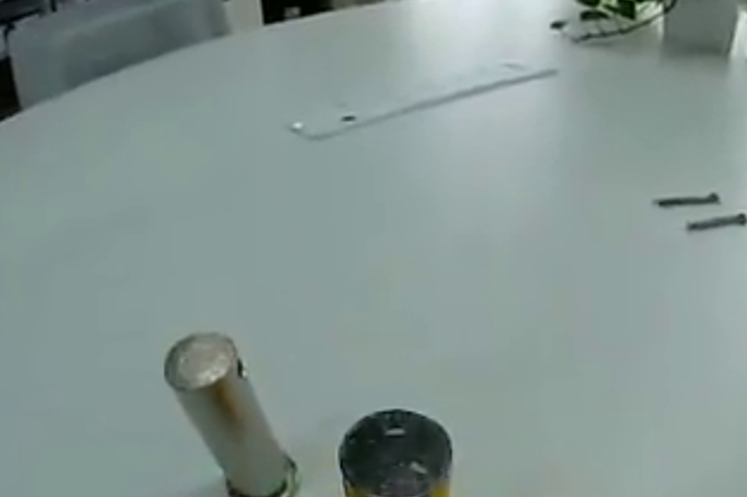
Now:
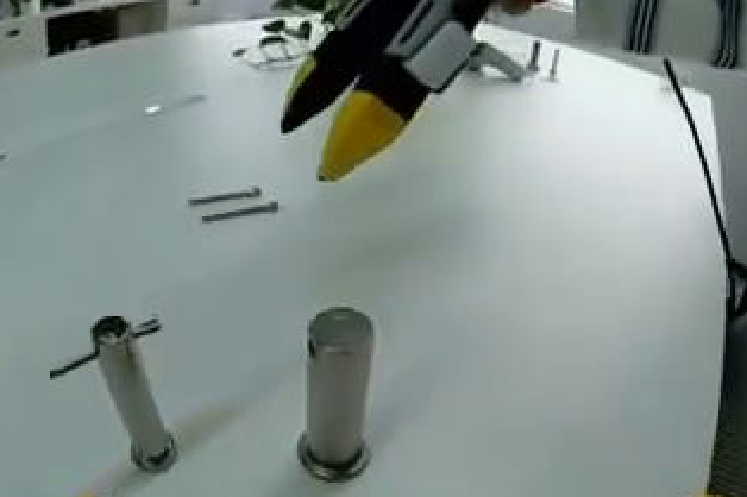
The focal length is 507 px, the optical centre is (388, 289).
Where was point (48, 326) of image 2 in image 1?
[597, 358]
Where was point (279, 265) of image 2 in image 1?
out of view
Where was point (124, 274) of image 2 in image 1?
[650, 291]
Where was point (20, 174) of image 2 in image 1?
[394, 141]
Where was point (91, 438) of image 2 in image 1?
out of view
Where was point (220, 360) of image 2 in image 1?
out of view
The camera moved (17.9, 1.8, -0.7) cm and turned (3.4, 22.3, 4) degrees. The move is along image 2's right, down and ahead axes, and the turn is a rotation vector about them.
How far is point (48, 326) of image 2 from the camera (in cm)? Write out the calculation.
Same point in image 1: (597, 358)
Lens distortion: too large to triangulate
Estimated depth ≈ 21.3 cm
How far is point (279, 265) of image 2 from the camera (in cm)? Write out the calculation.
Same point in image 1: out of view, so can't triangulate
Estimated depth ≈ 27.9 cm
